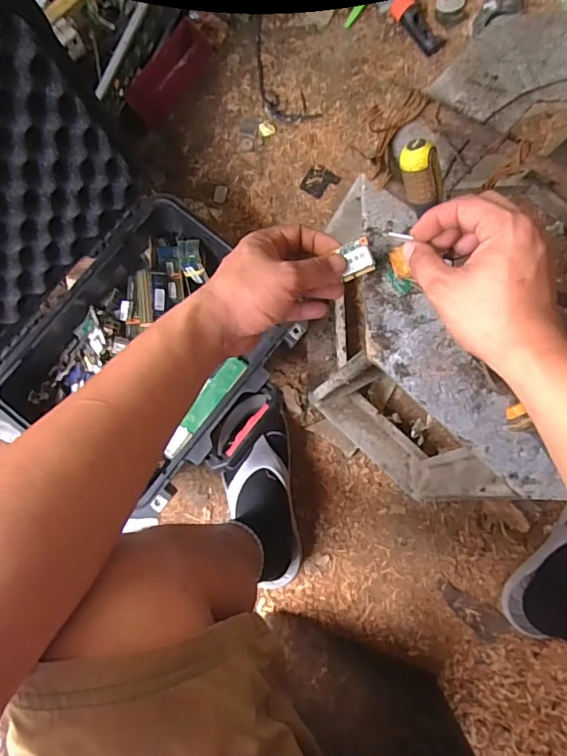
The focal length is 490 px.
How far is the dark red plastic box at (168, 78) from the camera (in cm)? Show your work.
Edge pixels: (203, 33), (138, 115)
Real size: about 17.0 cm
Size in pixels = sqrt((203 - 138)^2 + (115 - 33)^2) = 105 px
Depth = focal length * real size / size in pixels = 490 * 17.0 / 105 = 79.3 cm
